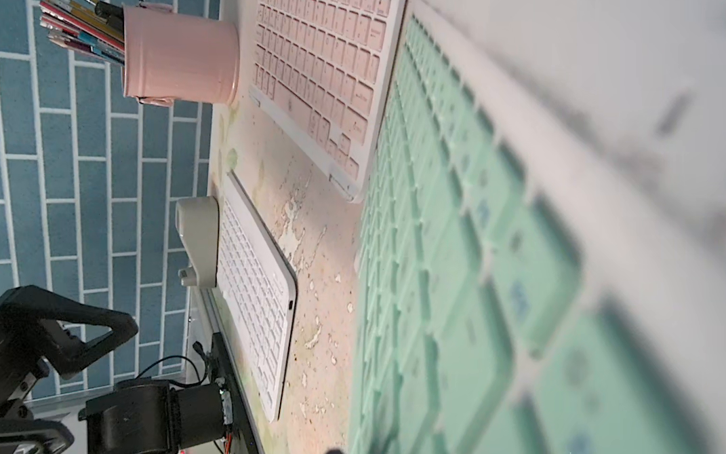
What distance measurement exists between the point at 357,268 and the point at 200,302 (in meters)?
0.489

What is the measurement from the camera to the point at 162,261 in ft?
2.537

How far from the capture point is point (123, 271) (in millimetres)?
751

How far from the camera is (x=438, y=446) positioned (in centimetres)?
7.6

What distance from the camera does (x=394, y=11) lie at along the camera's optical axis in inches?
9.21

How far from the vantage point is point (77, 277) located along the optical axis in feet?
2.364

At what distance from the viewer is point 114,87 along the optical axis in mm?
623

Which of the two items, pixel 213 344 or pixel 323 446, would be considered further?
pixel 213 344

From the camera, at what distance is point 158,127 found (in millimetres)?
674

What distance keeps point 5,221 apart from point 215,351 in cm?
34.1

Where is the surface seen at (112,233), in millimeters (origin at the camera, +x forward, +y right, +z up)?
(715, -389, -8)

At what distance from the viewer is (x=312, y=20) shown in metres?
0.324

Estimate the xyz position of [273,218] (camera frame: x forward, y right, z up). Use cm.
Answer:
(42.3, -8.2, 0.8)

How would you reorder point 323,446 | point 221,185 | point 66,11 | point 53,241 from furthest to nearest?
point 53,241 → point 221,185 → point 66,11 → point 323,446

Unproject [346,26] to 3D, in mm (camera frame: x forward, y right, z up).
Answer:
(279, -10, 116)

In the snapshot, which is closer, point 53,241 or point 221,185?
point 221,185

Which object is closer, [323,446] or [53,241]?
[323,446]

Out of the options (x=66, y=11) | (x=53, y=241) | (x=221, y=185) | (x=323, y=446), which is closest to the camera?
(x=323, y=446)

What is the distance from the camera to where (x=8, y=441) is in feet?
0.730

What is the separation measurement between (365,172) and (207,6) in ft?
1.624

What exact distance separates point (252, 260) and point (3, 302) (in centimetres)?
21.5

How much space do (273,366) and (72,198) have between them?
44.3 centimetres

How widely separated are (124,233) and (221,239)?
23.9 centimetres
